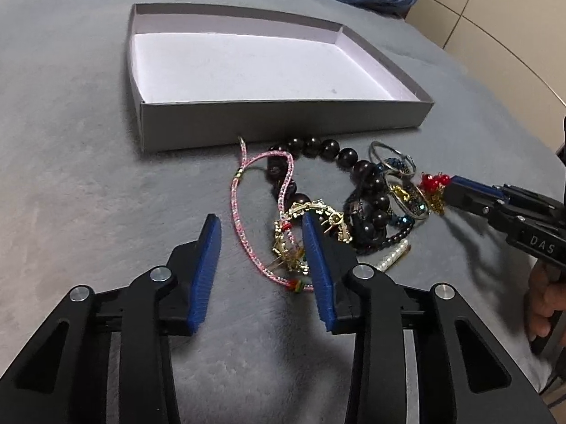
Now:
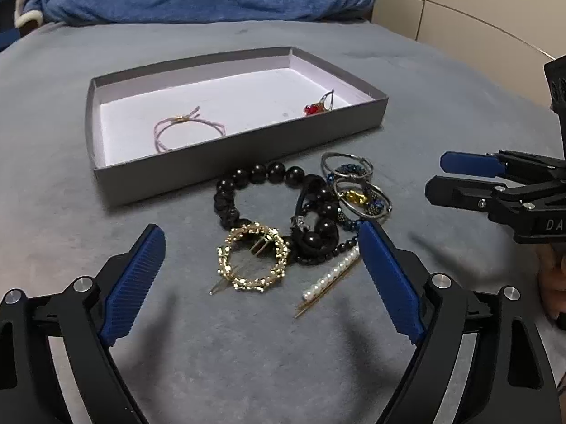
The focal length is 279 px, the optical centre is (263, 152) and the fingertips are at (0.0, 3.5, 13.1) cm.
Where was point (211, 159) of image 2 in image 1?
[260, 121]
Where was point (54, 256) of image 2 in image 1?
[64, 201]
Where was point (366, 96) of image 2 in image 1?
[411, 94]
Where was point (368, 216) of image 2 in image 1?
[412, 215]
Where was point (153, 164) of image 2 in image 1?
[203, 112]
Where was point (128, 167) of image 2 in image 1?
[177, 109]
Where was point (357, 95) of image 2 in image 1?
[402, 91]
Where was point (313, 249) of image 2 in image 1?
[368, 239]
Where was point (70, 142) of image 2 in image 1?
[95, 68]
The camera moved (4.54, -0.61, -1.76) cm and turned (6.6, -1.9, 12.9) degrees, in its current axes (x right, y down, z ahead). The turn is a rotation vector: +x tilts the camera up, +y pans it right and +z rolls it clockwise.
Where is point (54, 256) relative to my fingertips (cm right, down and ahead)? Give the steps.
Same point in image 1: (64, 201)
Lens distortion: too large to triangulate
Depth by eye ≈ 13.4 cm
Right of the camera ≈ -13.6 cm
Down from the camera ≈ 6.8 cm
From the fingertips = (right, down, depth) - fingertips = (-13.6, 6.8, 13.4) - (0.0, 3.5, 13.1) = (-13.6, 3.3, 0.3) cm
Would the fingertips close on that exact spot? no
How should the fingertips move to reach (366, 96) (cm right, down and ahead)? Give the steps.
Same point in image 1: (411, 94)
Lens distortion: too large to triangulate
Depth by eye ≈ 31.4 cm
Right of the camera ≈ 12.4 cm
Down from the camera ≈ -6.7 cm
From the fingertips = (right, down, depth) - fingertips = (12.4, -6.7, 31.4) - (0.0, 3.5, 13.1) = (12.4, -10.2, 18.3) cm
Would the fingertips close on that exact spot? no
